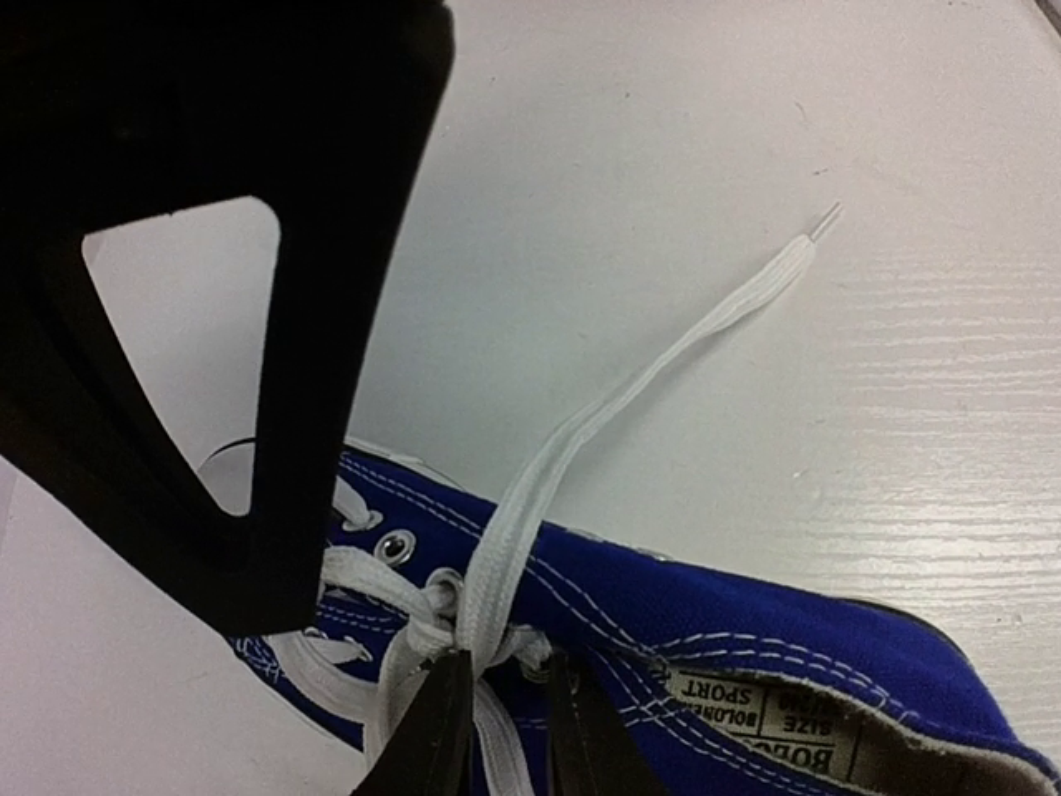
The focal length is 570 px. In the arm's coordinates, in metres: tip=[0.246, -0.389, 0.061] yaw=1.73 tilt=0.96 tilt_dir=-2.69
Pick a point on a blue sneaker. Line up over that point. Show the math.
Blue sneaker: pixel (801, 725)
Where the gripper would land: (518, 673)
Error right in the picture ≈ 0.050 m
Error up in the picture ≈ -0.013 m
Picture right, in the arm's axes = (cos(yaw), sin(yaw)) = (cos(1.73), sin(1.73)) = (-0.159, 0.987)
Picture up, in the arm's axes = (-sin(yaw), cos(yaw)) = (-0.987, -0.159)
Move = error right × picture right + error up × picture up = 0.050 × (-0.159, 0.987) + (-0.013) × (-0.987, -0.159) = (0.005, 0.051) m
Goal = tip + move = (0.246, -0.389) + (0.005, 0.051) = (0.251, -0.338) m
Length of the move = √(0.005² + 0.051²) = 0.051 m
Lined up before the move (within 0.02 m)? 0.051 ≥ 0.02, so no
